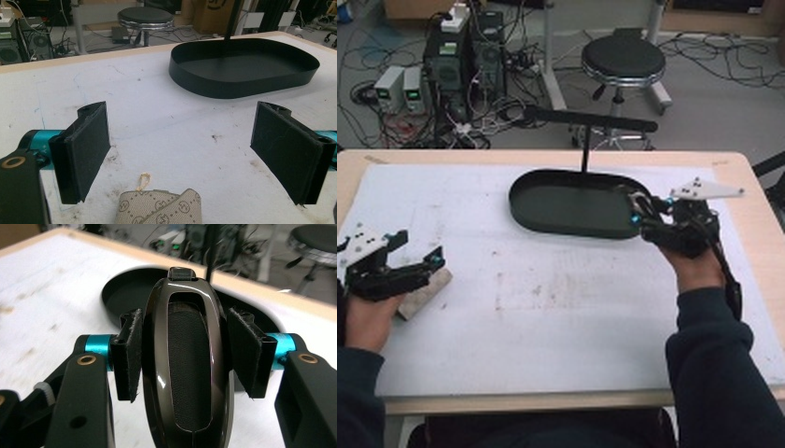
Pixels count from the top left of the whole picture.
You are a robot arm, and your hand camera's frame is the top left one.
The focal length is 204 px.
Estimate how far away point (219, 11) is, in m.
2.521
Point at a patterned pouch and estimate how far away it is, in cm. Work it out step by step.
Pixel: (161, 205)
Edge pixels: (119, 198), (200, 198)
Size in pixels = 200 − 119 = 81 px
Actual size ≈ 6.2 cm
Depth = focal length × actual size ÷ size in pixels = 204 × 6.2 ÷ 81 = 15.6 cm
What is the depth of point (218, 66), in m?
0.389
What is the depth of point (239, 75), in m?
0.372
